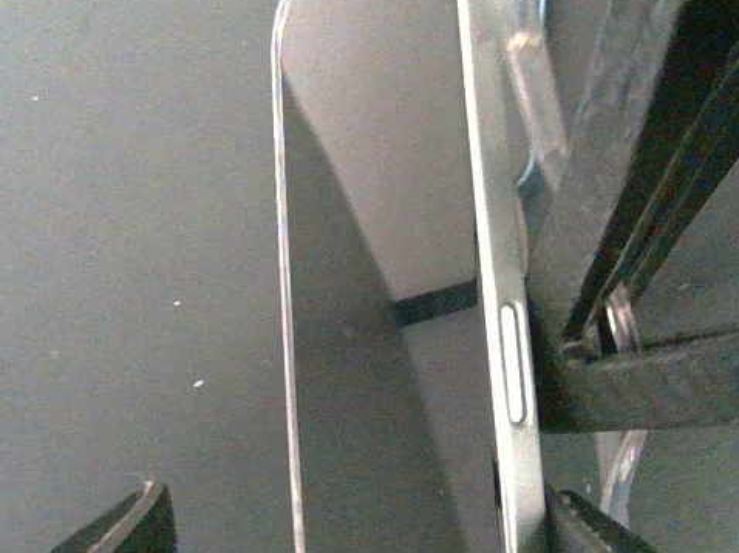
Need depth of the phone located at 393,403 from the camera. [inches]
6.6
What's the z-distance of pixel 721,192 from the camera? [inches]
6.3
which is nearer, pixel 484,71 or pixel 565,510
pixel 565,510
Pixel 163,215 is it farther from camera than pixel 433,258? Answer yes or no.
yes
Quick one: how much further out is pixel 67,153 than pixel 620,61? [inches]
7.6
What's the distance between pixel 433,258 and the phone located at 393,403? [inches]
1.7
